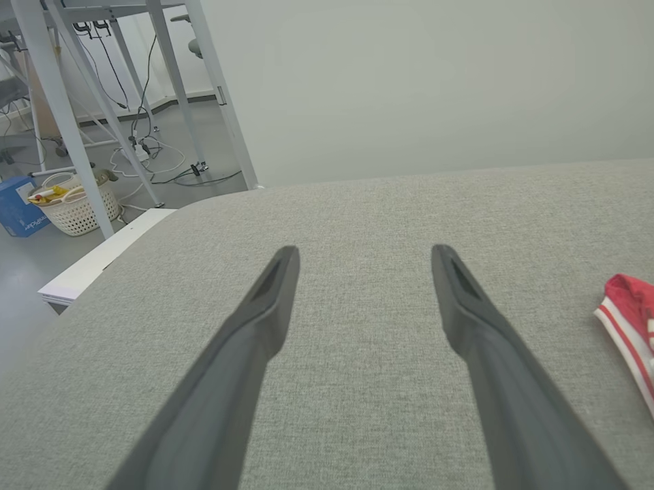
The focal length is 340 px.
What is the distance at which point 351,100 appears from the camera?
0.60 metres

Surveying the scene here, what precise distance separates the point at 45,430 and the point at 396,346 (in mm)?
242

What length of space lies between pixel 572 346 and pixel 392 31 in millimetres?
532

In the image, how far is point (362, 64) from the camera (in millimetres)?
562

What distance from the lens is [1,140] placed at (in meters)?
2.43

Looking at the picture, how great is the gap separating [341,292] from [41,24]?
3.493 feet

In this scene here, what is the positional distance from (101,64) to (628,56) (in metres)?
2.80

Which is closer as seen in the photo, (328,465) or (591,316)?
(328,465)

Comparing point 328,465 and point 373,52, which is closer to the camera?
point 328,465

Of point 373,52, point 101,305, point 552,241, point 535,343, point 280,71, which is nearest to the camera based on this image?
point 535,343

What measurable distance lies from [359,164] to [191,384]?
65.5 centimetres

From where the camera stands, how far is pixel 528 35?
1.573 feet

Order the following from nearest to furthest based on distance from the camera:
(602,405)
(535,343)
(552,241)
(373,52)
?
(602,405) < (535,343) < (552,241) < (373,52)

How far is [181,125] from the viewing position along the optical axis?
7.721ft

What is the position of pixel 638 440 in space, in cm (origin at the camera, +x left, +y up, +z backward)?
(-15.4, -9.8, -14.9)

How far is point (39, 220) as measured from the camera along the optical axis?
1.48 m

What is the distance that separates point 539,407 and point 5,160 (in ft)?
11.13

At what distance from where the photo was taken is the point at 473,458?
0.532 feet

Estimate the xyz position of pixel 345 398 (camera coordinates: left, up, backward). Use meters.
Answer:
(-0.011, -0.092, -0.200)

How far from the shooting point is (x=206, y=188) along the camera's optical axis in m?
1.46

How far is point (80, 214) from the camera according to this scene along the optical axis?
1291mm

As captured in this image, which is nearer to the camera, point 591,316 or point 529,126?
point 591,316

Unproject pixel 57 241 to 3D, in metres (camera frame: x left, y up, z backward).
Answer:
(1.099, 0.016, -1.401)
